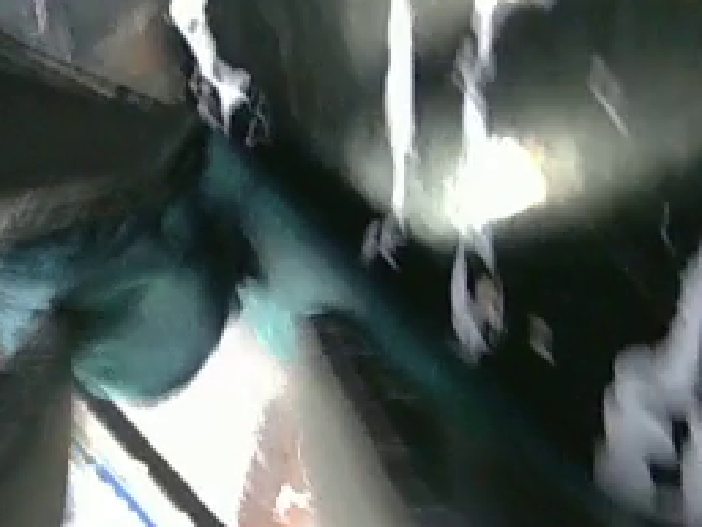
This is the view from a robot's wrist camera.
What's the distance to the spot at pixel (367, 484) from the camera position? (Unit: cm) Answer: 9.3 centimeters
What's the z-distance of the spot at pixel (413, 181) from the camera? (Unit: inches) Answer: 4.4 inches
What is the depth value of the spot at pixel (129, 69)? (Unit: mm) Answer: 155 millimeters
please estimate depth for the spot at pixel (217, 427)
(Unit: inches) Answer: 9.9 inches
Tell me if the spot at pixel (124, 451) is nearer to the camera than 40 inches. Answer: yes
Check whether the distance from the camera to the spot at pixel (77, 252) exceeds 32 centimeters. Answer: no
